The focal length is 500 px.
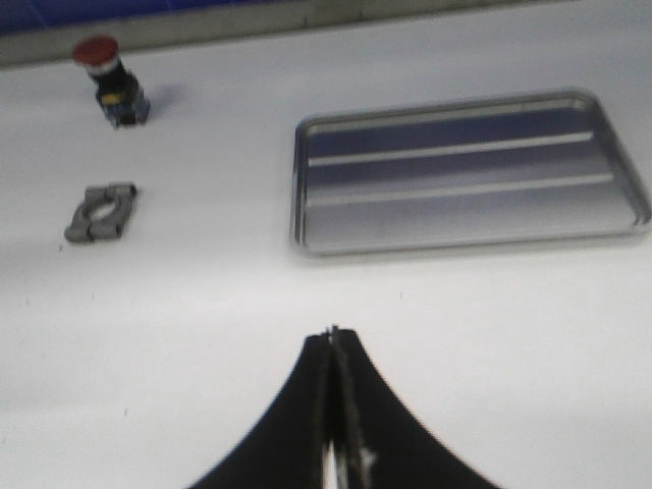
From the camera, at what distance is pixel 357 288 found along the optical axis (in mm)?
324

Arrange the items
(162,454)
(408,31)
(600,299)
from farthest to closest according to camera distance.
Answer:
(408,31), (600,299), (162,454)

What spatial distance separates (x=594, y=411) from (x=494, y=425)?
0.05m

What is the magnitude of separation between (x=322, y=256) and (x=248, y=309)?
0.201ft

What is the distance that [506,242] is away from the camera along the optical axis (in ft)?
1.08

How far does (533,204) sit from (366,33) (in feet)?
0.86

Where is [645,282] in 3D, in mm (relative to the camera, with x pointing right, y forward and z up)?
(192, 301, -30)

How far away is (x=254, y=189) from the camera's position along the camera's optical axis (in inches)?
15.40

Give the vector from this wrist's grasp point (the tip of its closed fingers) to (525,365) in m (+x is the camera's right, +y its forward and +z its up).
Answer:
(0.109, 0.164, -0.041)

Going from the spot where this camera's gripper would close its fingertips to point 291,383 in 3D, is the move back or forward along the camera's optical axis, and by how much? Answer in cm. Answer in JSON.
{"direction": "back", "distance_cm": 2.7}

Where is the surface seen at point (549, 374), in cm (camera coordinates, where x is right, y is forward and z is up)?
(12.3, 27.5, -7.7)

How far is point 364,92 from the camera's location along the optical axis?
44.7cm

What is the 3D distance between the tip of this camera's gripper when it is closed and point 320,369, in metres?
0.02

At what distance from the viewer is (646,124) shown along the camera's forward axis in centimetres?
37.8

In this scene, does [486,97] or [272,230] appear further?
[486,97]

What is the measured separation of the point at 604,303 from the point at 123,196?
342 mm

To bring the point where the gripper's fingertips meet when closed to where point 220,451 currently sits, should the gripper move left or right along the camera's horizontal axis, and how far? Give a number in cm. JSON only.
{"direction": "left", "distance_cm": 5.8}

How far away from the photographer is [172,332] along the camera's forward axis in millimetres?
323

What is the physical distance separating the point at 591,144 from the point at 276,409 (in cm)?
36.5

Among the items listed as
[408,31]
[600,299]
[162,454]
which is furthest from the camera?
[408,31]

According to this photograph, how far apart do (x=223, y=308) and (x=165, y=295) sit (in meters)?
0.04

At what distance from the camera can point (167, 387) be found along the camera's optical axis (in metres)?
0.30

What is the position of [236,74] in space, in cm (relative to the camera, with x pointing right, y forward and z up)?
(-8.4, 49.2, 15.5)

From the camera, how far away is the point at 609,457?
0.25 m

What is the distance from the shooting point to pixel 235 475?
64 millimetres

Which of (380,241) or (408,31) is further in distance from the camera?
(408,31)

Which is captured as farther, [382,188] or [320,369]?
[382,188]
